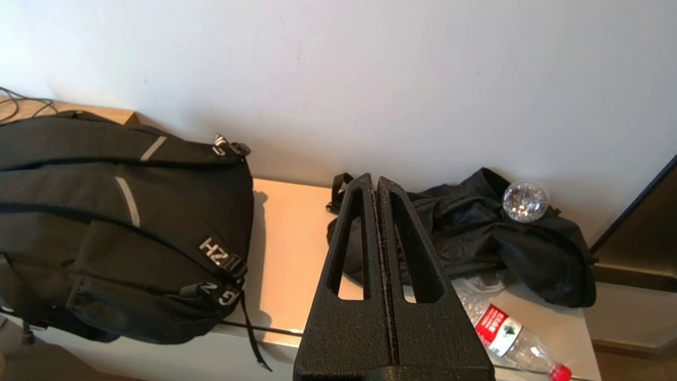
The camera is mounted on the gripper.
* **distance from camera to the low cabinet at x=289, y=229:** 75.7 centimetres
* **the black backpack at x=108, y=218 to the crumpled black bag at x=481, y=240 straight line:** 54.4 centimetres
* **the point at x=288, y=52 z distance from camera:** 62.1 centimetres
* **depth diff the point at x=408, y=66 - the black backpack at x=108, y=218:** 12.2 centimetres
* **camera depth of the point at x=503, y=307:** 66.0 centimetres
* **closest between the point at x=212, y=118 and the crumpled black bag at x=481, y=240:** The crumpled black bag at x=481, y=240
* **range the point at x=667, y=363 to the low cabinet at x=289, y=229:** 135.2 centimetres
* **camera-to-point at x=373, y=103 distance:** 66.5 centimetres
